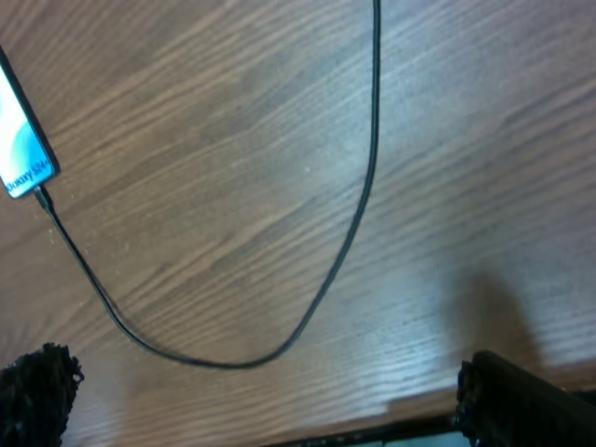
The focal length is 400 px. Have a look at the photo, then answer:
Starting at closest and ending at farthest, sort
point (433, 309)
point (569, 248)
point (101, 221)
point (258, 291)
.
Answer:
point (569, 248) < point (433, 309) < point (258, 291) < point (101, 221)

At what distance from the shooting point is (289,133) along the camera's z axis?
312 mm

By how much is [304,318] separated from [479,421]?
25.7 centimetres

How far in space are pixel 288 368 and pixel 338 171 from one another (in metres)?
0.182

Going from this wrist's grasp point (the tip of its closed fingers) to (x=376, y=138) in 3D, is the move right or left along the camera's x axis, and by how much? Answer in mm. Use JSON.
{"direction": "right", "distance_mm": 63}

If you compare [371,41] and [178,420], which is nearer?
[371,41]

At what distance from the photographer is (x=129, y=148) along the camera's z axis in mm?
355

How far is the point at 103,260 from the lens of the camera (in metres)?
0.395

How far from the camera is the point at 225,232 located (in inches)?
13.73

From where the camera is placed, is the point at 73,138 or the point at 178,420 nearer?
the point at 73,138

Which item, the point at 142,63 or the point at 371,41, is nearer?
the point at 371,41

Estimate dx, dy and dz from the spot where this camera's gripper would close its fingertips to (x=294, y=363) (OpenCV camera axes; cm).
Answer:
(0.3, 9.0, 26.5)

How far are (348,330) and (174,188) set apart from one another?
19.4cm

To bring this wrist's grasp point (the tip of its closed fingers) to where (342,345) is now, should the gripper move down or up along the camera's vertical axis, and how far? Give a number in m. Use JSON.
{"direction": "down", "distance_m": 0.069}

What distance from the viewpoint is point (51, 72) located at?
14.16 inches

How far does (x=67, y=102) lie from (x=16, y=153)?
82 millimetres

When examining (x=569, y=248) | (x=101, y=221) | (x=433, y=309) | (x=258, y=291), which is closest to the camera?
(x=569, y=248)

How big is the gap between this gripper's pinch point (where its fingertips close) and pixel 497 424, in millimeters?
49

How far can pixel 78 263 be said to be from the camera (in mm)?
407

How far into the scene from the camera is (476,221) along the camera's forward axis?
28.9 centimetres

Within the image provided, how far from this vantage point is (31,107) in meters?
0.375

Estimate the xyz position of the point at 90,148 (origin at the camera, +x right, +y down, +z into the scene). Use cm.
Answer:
(-19.7, -7.1, 36.7)

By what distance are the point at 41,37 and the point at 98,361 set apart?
33.5cm

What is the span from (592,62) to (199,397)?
0.418 meters

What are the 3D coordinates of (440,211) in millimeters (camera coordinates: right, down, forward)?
(101, -8, 294)

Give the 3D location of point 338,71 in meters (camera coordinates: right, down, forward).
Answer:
(0.029, -0.109, 0.291)

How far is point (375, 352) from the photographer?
0.335 meters
